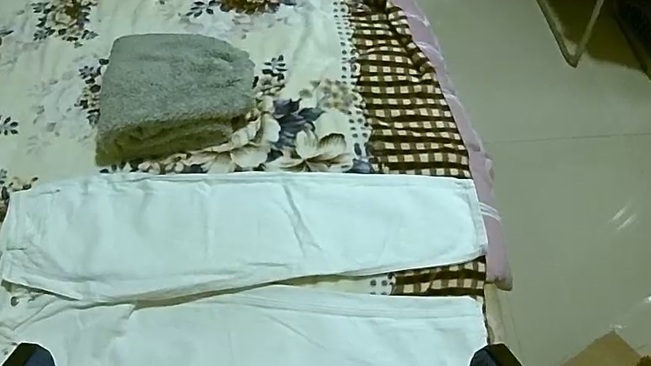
> To keep a napkin apart from the grey-green towel at [174, 93], which side of the photo, left or right, should it be placed on? Format: JSON
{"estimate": "right"}
> If I add a logo on one half, which half makes it overlap the grey-green towel at [174, 93], right or left? Format: JSON
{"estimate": "left"}
